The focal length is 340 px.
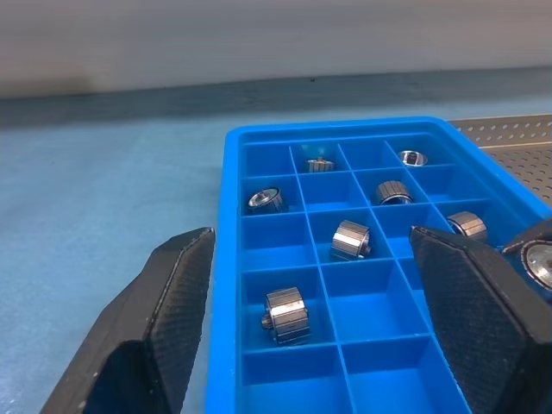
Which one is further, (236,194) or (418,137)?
(418,137)

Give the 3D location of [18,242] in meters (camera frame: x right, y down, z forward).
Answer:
(-0.239, 0.033, 0.307)

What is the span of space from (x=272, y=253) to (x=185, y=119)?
1.076 feet

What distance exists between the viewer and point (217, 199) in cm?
34.6

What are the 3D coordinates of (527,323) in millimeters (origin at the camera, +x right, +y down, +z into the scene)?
(44, 21, 59)

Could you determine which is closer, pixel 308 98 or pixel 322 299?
pixel 322 299

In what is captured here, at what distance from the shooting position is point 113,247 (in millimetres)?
298

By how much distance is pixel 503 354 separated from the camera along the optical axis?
0.206 ft

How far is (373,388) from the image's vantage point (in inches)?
7.33

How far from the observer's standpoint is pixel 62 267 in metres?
0.280

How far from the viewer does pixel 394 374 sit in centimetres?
19.4

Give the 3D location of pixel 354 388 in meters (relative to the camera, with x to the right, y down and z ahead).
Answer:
(0.042, 0.101, 0.186)

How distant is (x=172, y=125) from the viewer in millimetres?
505

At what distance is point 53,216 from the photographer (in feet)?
1.108

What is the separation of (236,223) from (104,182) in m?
0.230

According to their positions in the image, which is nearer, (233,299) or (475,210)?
(233,299)

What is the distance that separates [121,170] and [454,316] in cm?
40.6

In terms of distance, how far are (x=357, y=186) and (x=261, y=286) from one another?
13.1 centimetres

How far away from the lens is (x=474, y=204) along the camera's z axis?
0.910ft

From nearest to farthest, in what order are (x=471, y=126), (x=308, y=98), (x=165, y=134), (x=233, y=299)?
(x=233, y=299) → (x=471, y=126) → (x=165, y=134) → (x=308, y=98)

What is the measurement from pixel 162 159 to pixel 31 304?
223 millimetres

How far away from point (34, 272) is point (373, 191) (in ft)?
1.001

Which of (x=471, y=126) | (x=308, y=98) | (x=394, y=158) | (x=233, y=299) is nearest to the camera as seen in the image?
(x=233, y=299)
